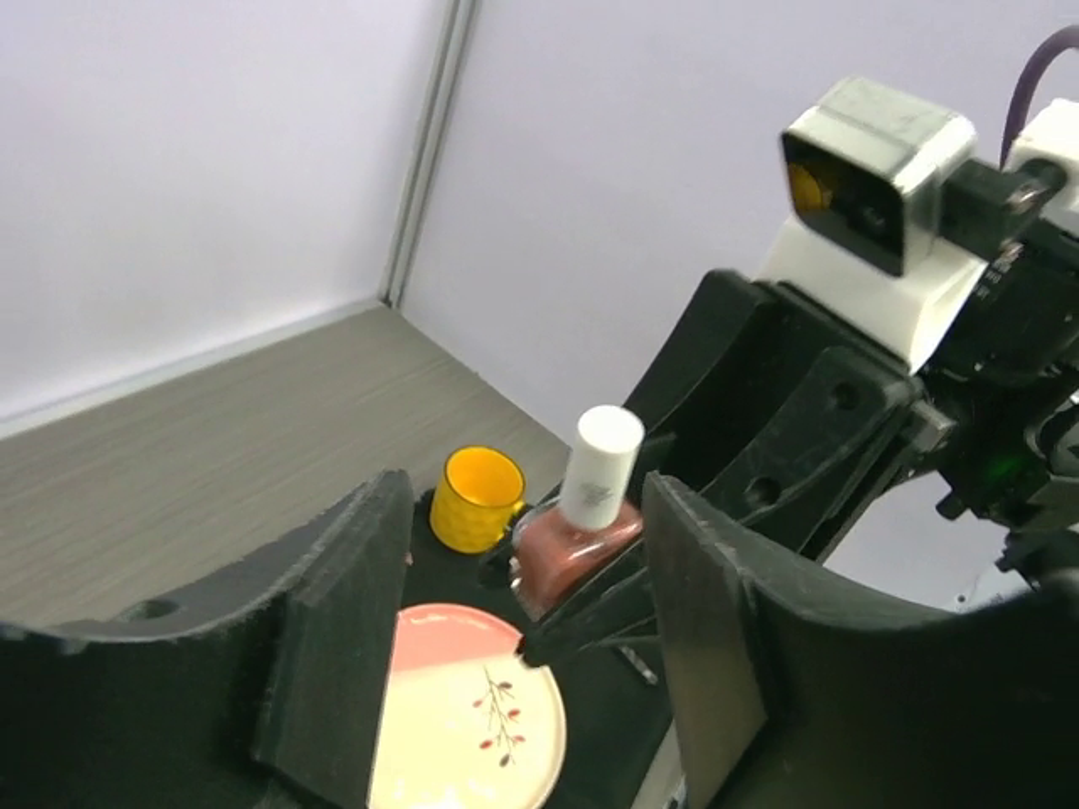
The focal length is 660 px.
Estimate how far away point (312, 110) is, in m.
0.758
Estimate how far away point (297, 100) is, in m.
0.735
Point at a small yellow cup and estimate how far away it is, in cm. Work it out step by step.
Pixel: (477, 498)
Edges: (457, 552), (498, 450)
Size in pixels = sqrt((498 - 457)**2 + (552 - 450)**2) = 110 px
True size ~ 11.8 cm
Depth = focal length * true size / size in pixels = 660 * 11.8 / 110 = 70.8 cm
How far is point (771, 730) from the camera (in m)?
0.072
